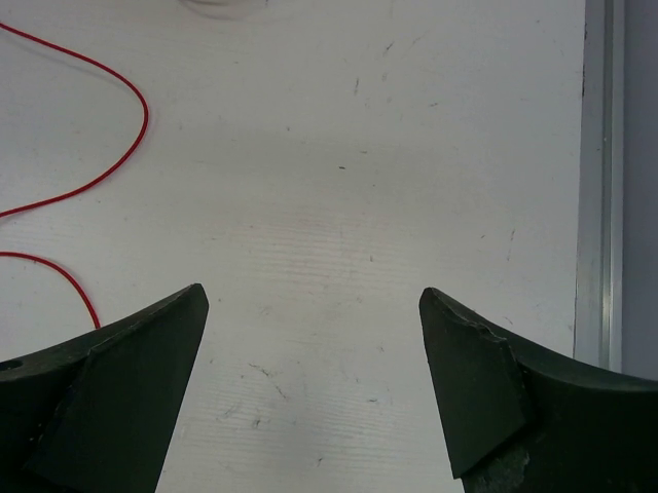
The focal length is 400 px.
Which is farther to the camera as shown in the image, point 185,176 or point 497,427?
point 185,176

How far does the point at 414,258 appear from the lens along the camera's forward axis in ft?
0.994

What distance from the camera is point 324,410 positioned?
284mm

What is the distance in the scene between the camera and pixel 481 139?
1.045ft

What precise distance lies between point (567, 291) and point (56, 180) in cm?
39.4

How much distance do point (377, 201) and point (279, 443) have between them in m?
0.188

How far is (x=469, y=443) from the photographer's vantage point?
102 millimetres

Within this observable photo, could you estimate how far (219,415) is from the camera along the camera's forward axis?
280mm

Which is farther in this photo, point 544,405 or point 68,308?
point 68,308

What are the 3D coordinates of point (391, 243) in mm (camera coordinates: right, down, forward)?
(46, -6, 303)

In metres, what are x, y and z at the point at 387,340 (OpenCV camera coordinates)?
(0.042, 0.064, 0.293)

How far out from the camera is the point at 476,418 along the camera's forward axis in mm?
97

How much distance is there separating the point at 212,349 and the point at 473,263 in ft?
0.665

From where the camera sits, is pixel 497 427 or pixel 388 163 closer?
pixel 497 427

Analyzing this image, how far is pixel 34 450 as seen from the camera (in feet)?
0.209

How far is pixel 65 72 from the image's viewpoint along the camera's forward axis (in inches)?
12.09

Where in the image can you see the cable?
(129, 154)

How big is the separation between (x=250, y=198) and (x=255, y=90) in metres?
0.087
